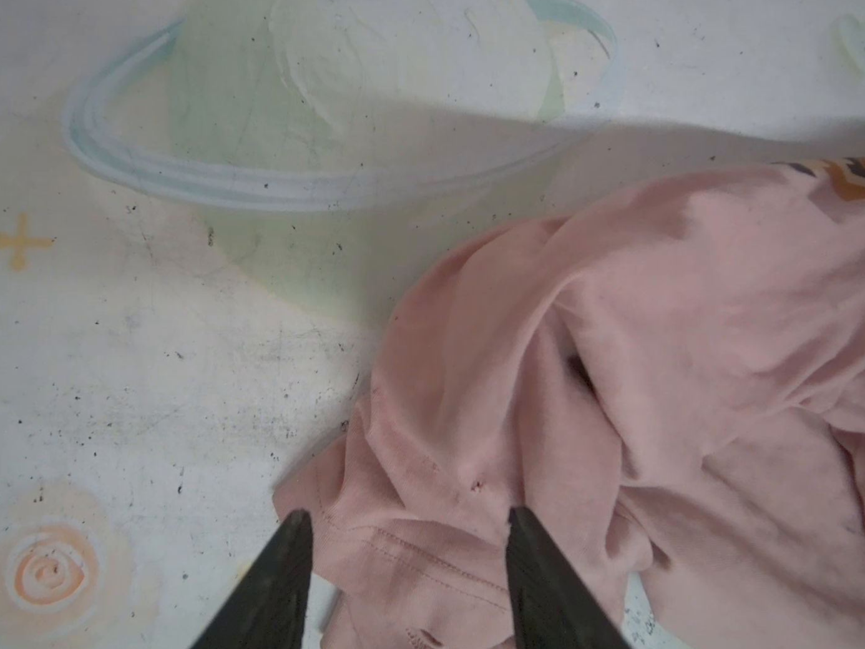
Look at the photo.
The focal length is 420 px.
Query: How much space is there between your fingertips and the stitched hem near (412, 559)?
Result: approximately 4.0 inches
